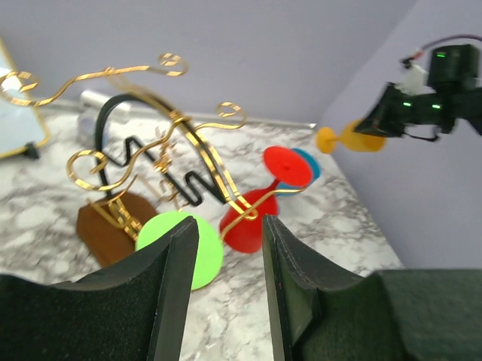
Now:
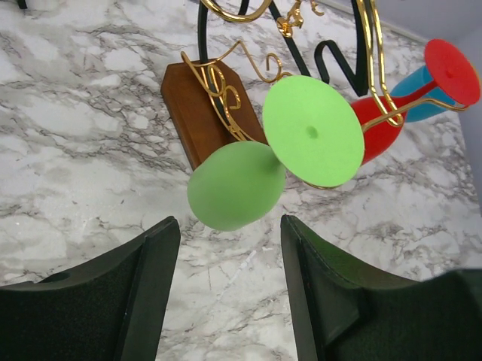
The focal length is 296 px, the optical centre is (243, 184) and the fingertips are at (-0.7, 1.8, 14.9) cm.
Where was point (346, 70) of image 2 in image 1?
[208, 187]
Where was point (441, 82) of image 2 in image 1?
[280, 176]
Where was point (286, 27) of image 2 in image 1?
[161, 165]
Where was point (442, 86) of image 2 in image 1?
[282, 179]
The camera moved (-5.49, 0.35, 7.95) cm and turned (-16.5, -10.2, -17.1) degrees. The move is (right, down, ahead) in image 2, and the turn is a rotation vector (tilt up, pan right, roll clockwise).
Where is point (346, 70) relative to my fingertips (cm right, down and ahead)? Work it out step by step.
In image 1: (208, 187)
Lens distortion: small
Corrected for the turn = (208, 187) rotated by (16.5, 10.2, 17.1) degrees = (274, 98)
Disparity in x = 274 - 346 = -72 px
Pixels from centre = 274 - 243 = 31 px
Depth = (focal length * move right - pixels from centre * move ahead) / disparity = (296 * (-5.49) - 31 * 7.95) / (-72) = (-1625.04 - 246.45) / (-72) = -1871.49 / (-72) = 26.0 cm
Right of the camera ≈ 9.2 cm
Down from the camera ≈ -10.2 cm
Offset = (right, down, depth) - fingertips = (9.2, -10.2, 26.0) - (-0.7, 1.8, 14.9) = (9.9, -12.0, 11.1) cm
Between the fingers? no
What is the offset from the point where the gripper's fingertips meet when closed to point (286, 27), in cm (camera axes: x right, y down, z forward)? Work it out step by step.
In image 1: (161, 165)
Lens distortion: small
Corrected for the turn = (161, 165) rotated by (16.5, 10.2, 17.1) degrees = (234, 61)
Disparity in x = 234 - 286 = -52 px
Pixels from centre = 234 - 243 = -9 px
Depth = (focal length * move right - pixels from centre * move ahead) / disparity = (296 * (-5.49) - (-9) * 7.95) / (-52) = (-1625.04 - (-71.55)) / (-52) = -1553.49 / (-52) = 29.9 cm
Right of the camera ≈ 4.4 cm
Down from the camera ≈ -16.0 cm
Offset = (right, down, depth) - fingertips = (4.4, -16.0, 29.9) - (-0.7, 1.8, 14.9) = (5.1, -17.8, 15.0) cm
Between the fingers? no
